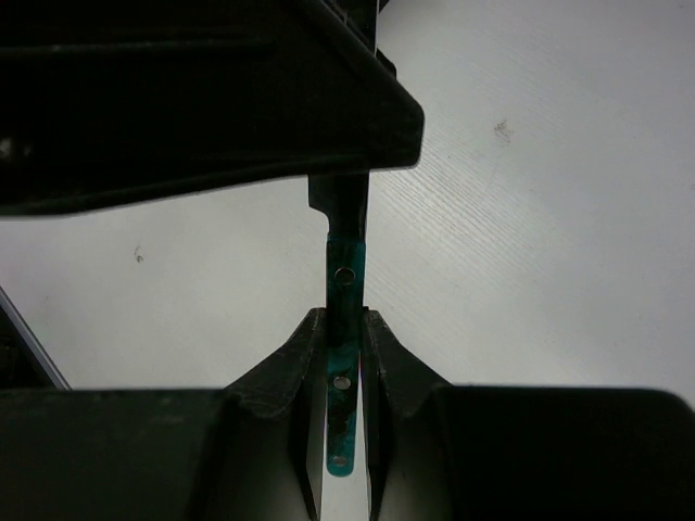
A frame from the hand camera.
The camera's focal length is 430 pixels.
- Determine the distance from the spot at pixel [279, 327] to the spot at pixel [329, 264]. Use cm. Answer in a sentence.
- The spot at pixel [279, 327] and the spot at pixel [329, 264] sit about 24.7 centimetres from each other.
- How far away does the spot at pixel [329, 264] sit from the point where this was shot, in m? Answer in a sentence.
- The distance between the lens and the spot at pixel [329, 264] is 0.133 metres.
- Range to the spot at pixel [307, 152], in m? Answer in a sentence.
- Along the camera's viewing axis, the spot at pixel [307, 152] is 0.082 metres out.
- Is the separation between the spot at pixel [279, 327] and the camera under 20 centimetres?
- No
